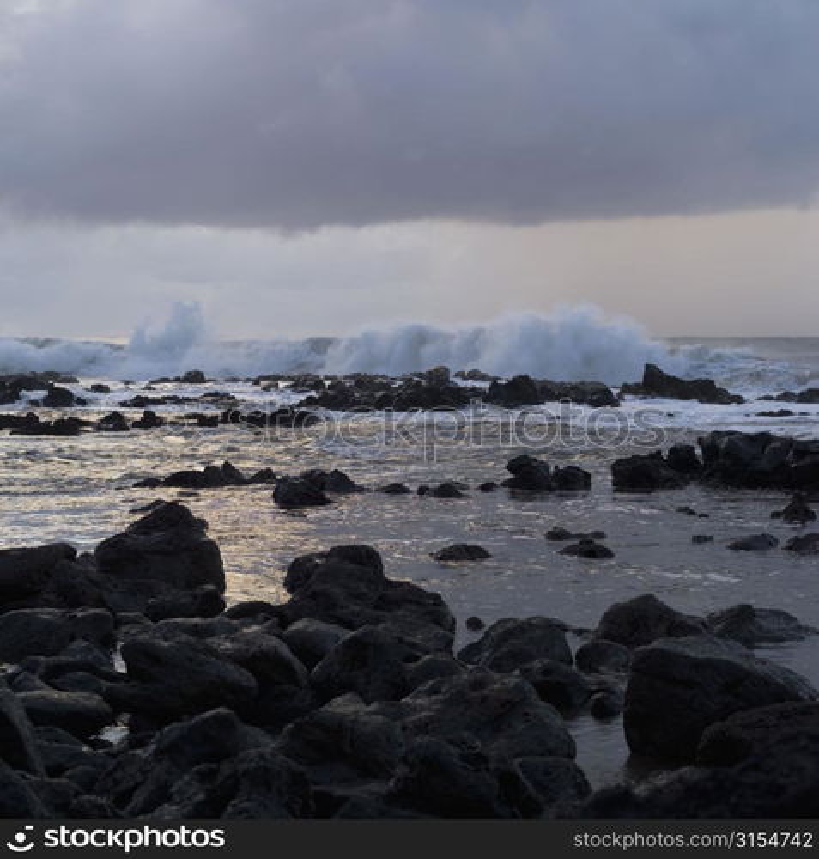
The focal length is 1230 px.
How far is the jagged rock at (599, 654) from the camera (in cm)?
849.2
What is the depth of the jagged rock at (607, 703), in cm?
744.1
